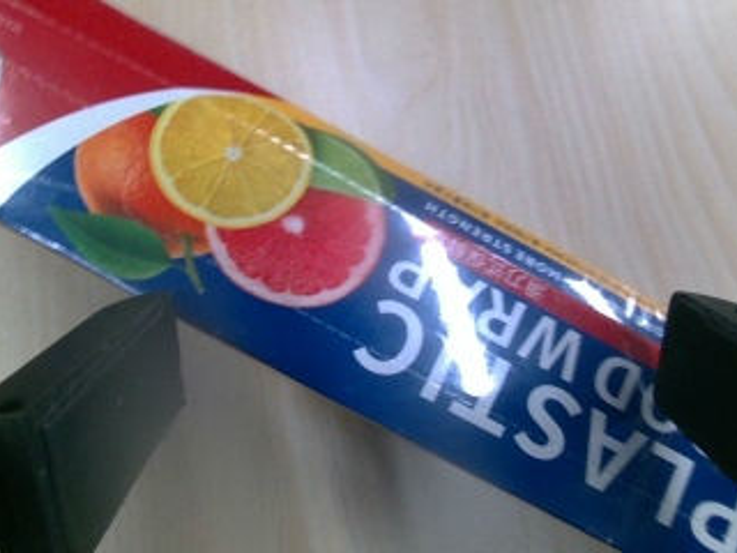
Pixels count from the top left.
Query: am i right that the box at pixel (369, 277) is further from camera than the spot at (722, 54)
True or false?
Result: false
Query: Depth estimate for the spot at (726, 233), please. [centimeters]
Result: 17 centimeters
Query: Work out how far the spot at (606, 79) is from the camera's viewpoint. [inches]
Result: 7 inches
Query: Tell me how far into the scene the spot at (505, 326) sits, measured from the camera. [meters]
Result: 0.10 meters
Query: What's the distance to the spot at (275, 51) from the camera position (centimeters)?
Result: 16 centimeters
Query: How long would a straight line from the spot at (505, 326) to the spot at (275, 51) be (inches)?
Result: 5 inches
